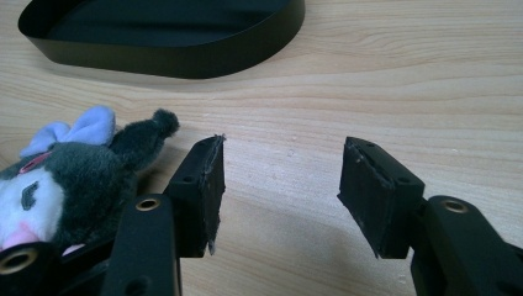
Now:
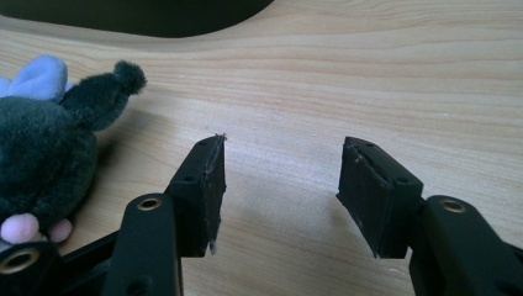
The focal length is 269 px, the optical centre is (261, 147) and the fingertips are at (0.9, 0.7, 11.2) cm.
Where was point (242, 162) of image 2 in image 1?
[261, 196]
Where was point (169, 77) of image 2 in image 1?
[195, 115]
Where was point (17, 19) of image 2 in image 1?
[66, 65]
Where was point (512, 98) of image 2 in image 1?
[521, 133]
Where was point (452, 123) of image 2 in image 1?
[461, 159]
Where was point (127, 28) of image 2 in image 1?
[159, 72]
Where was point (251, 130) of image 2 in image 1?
[268, 165]
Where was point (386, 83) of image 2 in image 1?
[396, 119]
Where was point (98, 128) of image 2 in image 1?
[139, 169]
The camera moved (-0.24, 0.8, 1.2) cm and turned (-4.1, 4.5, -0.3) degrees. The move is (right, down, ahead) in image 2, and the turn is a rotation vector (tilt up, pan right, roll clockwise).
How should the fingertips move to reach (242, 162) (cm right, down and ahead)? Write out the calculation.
Match in image 1: (261, 196)
Lens distortion: small
Without the rotation = (261, 196) rotated by (4.1, -4.5, 0.3) degrees = (240, 176)
Shift in y = 176 - 162 = 14 px
Pixels from centre = 176 - 147 = 29 px
Depth = (focal length * move down - pixels from centre * move ahead) / shift = (269 * 0.8 - 29 * 1.2) / 14 = (215.2 - 34.8) / 14 = 180.4 / 14 = 12.9 cm
Right of the camera = (x - centre x) * depth / focal length = (242 - 261) * 12.9 / 269 = -0.9 cm
Down from the camera = (y - centre y) * depth / focal length = (162 - 147) * 12.9 / 269 = 0.7 cm
From the fingertips = (right, down, depth) - fingertips = (-0.9, 0.7, 12.9) - (0.9, 0.7, 11.2) = (-1.8, 0.0, 1.7) cm
Is that point where the fingertips would close? no
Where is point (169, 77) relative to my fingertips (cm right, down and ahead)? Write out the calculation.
Match in image 1: (195, 115)
Lens distortion: small
Without the rotation = (195, 115) rotated by (4.1, -4.5, 0.3) degrees = (171, 94)
Shift in y = 94 - 77 = 17 px
Pixels from centre = 94 - 147 = -53 px
Depth = (focal length * move down - pixels from centre * move ahead) / shift = (269 * 0.8 - (-53) * 1.2) / 17 = (215.2 - (-63.6)) / 17 = 278.8 / 17 = 16.4 cm
Right of the camera = (x - centre x) * depth / focal length = (169 - 261) * 16.4 / 269 = -5.6 cm
Down from the camera = (y - centre y) * depth / focal length = (77 - 147) * 16.4 / 269 = -4.3 cm
From the fingertips = (right, down, depth) - fingertips = (-5.6, -4.3, 16.4) - (0.9, 0.7, 11.2) = (-6.5, -5.0, 5.2) cm
Is that point where the fingertips would close? no
